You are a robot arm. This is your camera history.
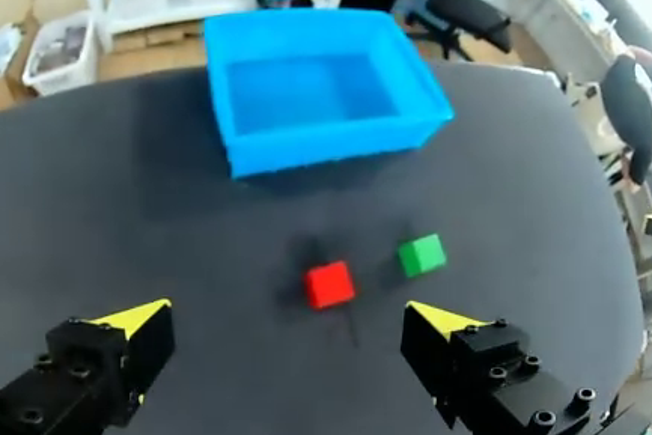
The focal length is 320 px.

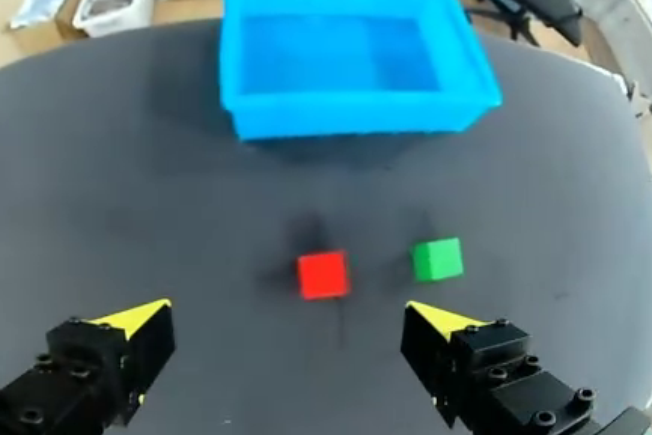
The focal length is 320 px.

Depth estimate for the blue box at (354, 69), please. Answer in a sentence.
Seen from the camera, the blue box at (354, 69) lies at a depth of 29.8 cm.
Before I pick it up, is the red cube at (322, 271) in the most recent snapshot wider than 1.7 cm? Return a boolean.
true
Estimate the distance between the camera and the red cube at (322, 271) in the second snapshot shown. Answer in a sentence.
From the lens, the red cube at (322, 271) in the second snapshot shown is about 21.9 cm away.
